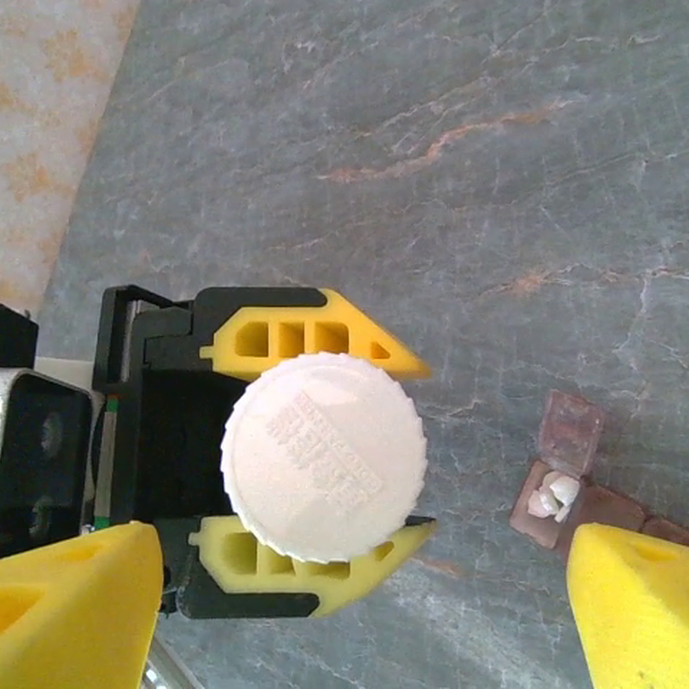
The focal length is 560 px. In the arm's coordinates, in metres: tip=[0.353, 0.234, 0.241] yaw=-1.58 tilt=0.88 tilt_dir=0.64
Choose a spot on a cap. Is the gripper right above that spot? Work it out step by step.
Cap: pixel (323, 445)
Spot straight below the gripper: (632, 491)
Offset right in the picture ≈ -0.016 m
Offset up in the picture ≈ 0.018 m
Picture right, in the arm's axes = (cos(yaw), sin(yaw)) = (cos(-1.58), sin(-1.58)) = (-0.009, -1.000)
Picture up, in the arm's axes = (-sin(yaw), cos(yaw)) = (1.000, -0.009)
Move = offset right · picture right + offset up · picture up = -0.016 · (-0.009, -1.000) + 0.018 · (1.000, -0.009) = (0.018, 0.016) m
New position = tip + move = (0.353, 0.234) + (0.018, 0.016) = (0.371, 0.250) m
Length of the move = √(0.018² + 0.016²) = 0.024 m
Lined up (within 0.02 m)? 0.024 ≥ 0.02, so no
